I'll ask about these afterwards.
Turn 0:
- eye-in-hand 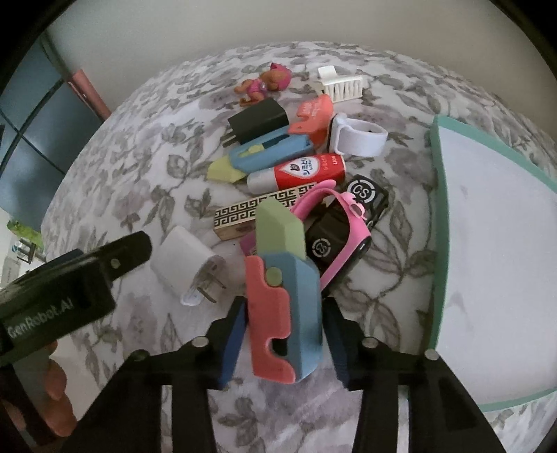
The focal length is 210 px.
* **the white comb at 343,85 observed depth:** 7.0 in
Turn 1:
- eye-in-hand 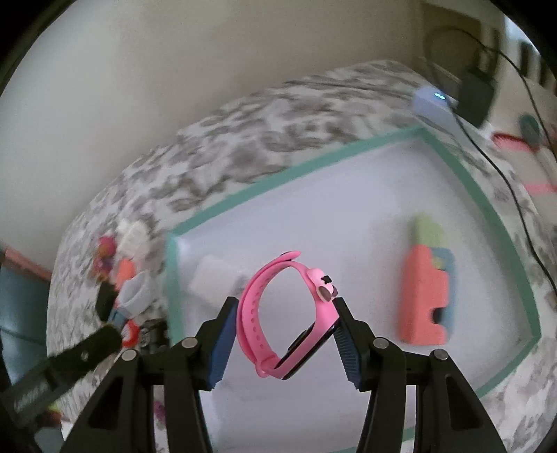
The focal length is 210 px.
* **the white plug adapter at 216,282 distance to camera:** 6.5 in
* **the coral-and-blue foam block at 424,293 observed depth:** 4.6 in
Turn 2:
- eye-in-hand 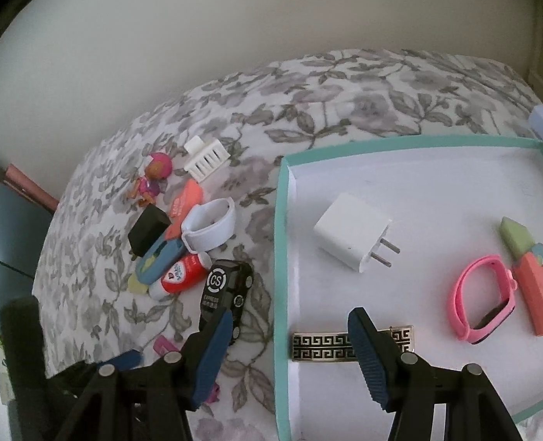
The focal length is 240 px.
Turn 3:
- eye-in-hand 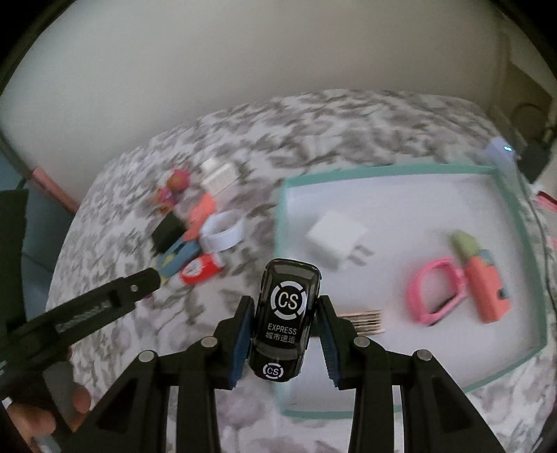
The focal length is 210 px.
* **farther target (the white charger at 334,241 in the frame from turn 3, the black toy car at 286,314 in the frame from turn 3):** the white charger
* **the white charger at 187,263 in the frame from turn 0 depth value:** 5.1 in
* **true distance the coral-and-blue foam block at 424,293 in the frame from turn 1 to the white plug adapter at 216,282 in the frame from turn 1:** 6.1 in
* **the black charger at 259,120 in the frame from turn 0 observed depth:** 6.7 in
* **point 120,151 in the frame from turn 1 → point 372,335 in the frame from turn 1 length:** 25.2 in
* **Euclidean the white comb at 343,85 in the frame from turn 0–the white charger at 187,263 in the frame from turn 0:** 9.1 in
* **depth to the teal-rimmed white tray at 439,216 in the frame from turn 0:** 4.7 in
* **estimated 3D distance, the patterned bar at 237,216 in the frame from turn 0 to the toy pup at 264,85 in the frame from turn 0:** 7.2 in
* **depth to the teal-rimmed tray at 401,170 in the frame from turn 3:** 8.0 in
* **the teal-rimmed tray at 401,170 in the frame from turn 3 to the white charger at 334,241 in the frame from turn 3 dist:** 4.7 in
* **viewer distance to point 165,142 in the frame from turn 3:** 18.0 in
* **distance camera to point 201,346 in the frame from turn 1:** 2.9 in
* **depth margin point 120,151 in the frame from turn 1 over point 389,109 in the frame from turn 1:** 7.3 in
